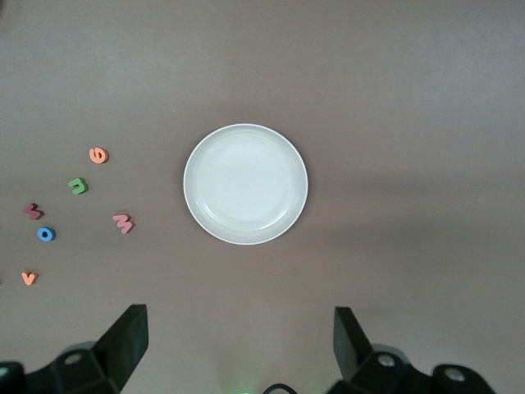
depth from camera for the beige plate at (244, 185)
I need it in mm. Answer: 528 millimetres from the camera.
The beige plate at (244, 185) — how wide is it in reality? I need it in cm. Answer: Somewhere near 19.9 centimetres.
